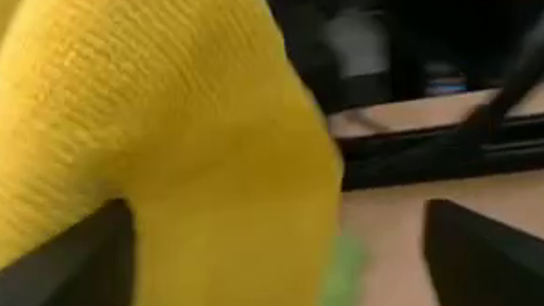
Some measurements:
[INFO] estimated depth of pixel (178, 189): 0.111 metres
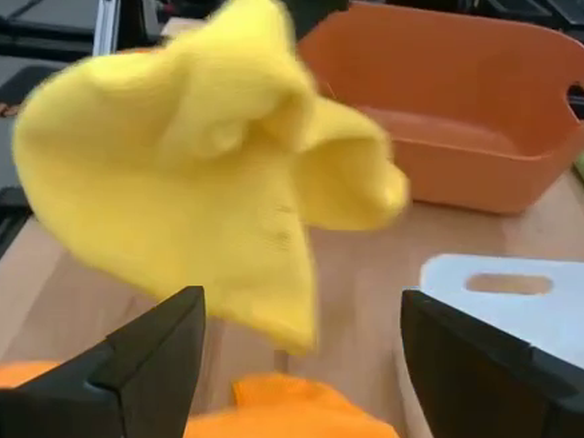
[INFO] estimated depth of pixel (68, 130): 0.157 metres
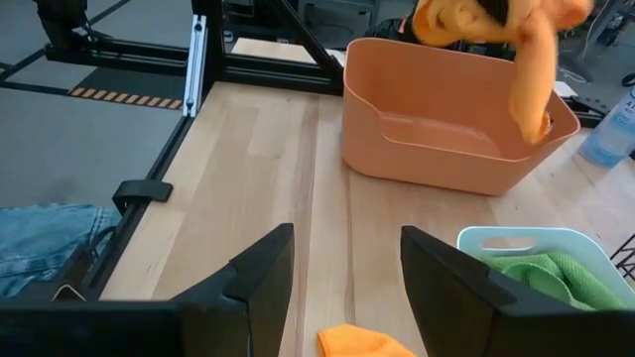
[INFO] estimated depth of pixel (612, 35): 3.115 metres
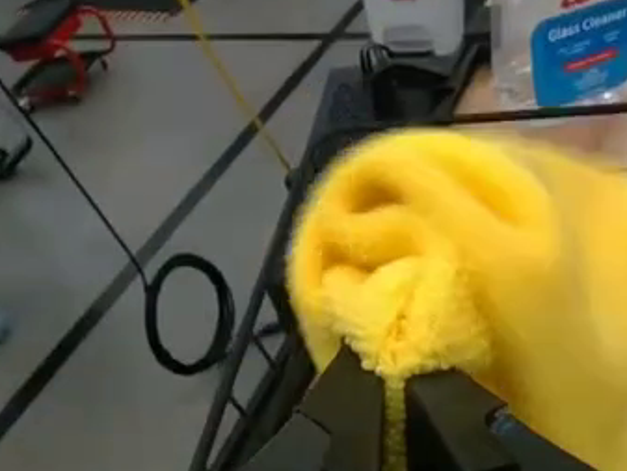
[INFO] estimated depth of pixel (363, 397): 0.078 metres
